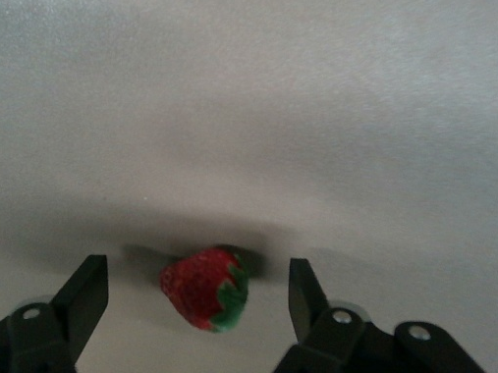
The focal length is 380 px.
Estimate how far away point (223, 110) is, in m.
0.149
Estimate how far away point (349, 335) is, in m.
0.102
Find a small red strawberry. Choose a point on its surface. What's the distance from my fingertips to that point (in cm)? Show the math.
Where the fingertips would meet: pixel (198, 285), depth: about 16.4 cm
Small red strawberry: pixel (204, 285), depth: about 14.5 cm
Forward = object depth - fingertip depth = 14.5 - 16.4 = -1.9 cm
Right of the fingertips: about 0.4 cm
Down from the fingertips: about -0.7 cm
Distance = sqrt(forward^2 + right^2 + down^2) = sqrt((-1.9)^2 + 0.4^2 + (-0.7)^2) = 2.1 cm
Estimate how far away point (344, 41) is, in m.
0.144
